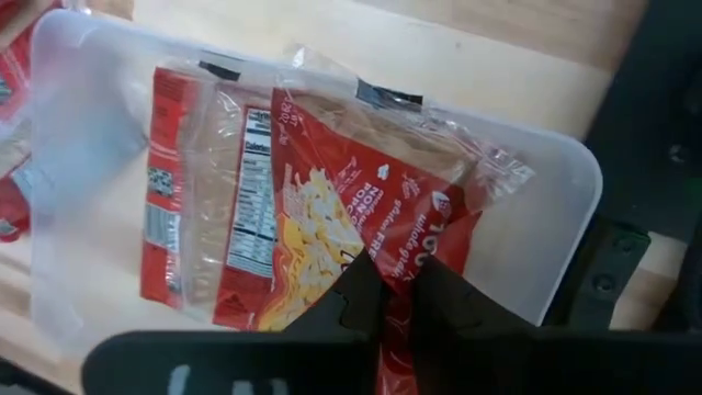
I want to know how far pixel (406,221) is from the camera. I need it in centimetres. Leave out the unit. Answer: 8.8
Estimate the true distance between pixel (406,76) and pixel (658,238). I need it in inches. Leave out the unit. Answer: 6.2
